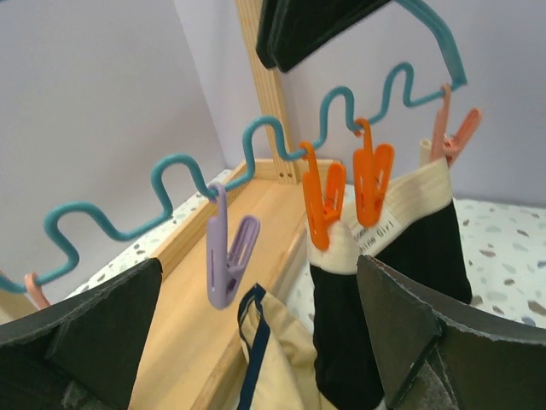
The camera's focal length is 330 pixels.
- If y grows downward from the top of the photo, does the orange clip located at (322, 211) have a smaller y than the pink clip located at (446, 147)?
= no
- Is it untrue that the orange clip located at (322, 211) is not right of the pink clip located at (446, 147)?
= no
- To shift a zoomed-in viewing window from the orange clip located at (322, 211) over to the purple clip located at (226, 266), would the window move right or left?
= left
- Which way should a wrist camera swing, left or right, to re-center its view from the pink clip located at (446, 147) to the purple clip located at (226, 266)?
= left
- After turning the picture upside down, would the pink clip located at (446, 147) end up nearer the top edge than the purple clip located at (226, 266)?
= no
